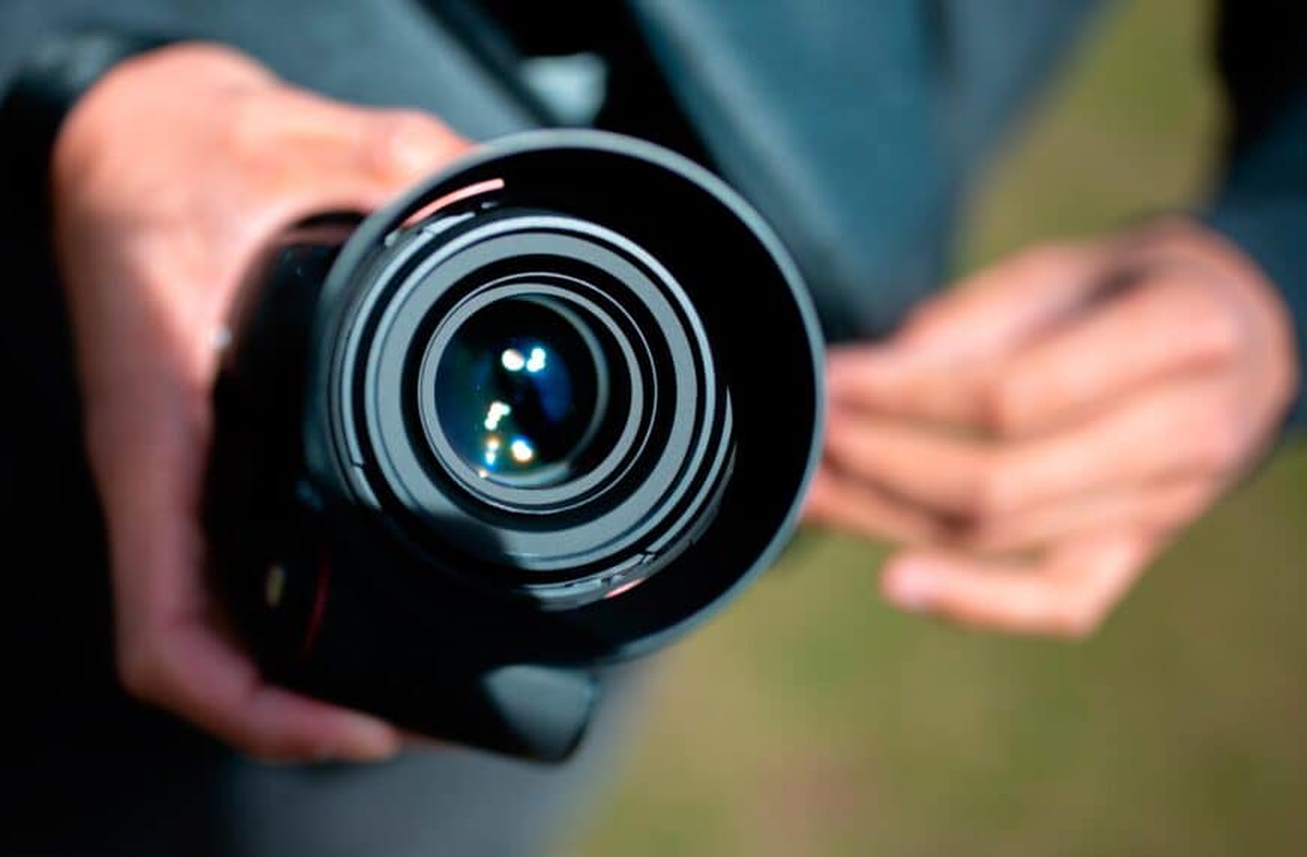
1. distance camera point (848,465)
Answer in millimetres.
422
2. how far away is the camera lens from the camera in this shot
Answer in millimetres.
329
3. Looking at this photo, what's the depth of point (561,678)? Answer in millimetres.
313
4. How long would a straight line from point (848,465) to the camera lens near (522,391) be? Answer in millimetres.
117
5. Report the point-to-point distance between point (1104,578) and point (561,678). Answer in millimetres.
170
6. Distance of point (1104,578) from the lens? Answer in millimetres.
429
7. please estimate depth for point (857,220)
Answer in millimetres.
409
